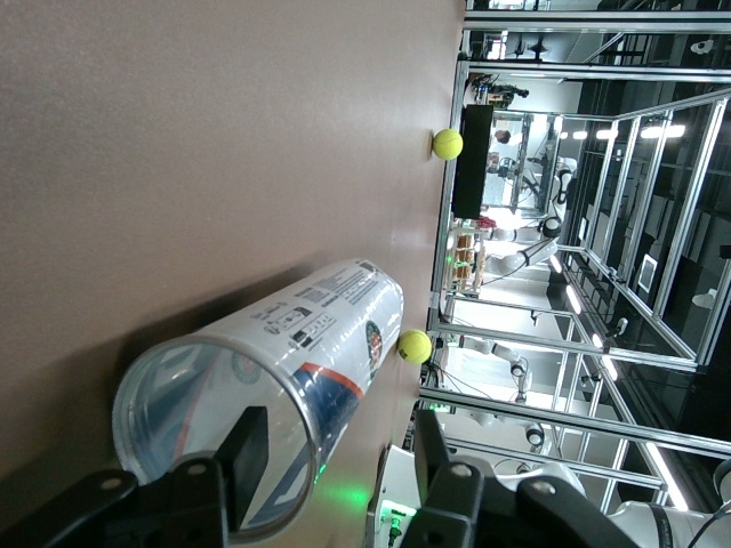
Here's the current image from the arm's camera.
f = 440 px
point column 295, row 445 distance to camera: 0.19 m
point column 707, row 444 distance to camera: 1.31 m
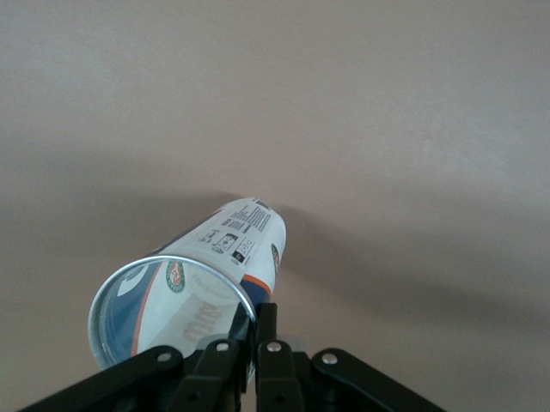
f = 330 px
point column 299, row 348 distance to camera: 0.31 m
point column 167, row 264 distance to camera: 0.22 m
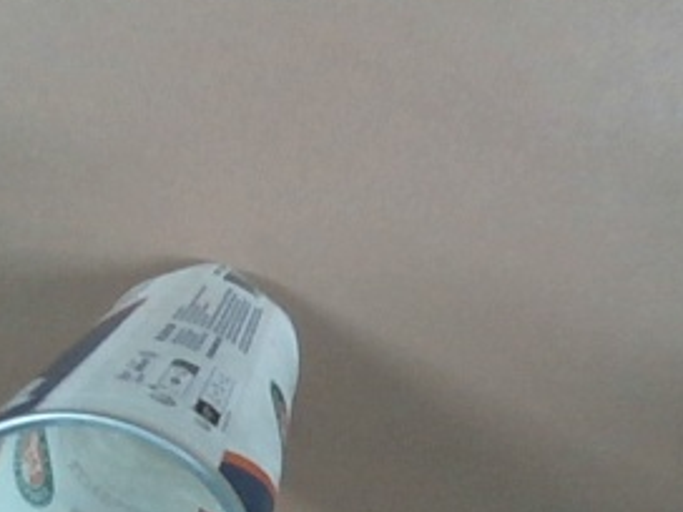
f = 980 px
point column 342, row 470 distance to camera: 0.40 m
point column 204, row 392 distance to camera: 0.23 m
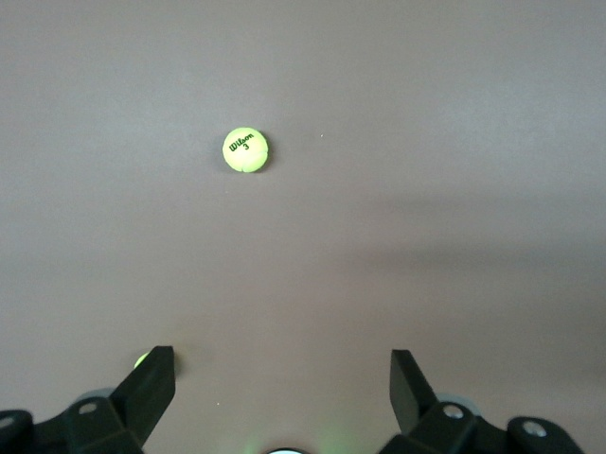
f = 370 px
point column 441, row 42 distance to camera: 0.57 m
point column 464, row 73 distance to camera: 0.58 m
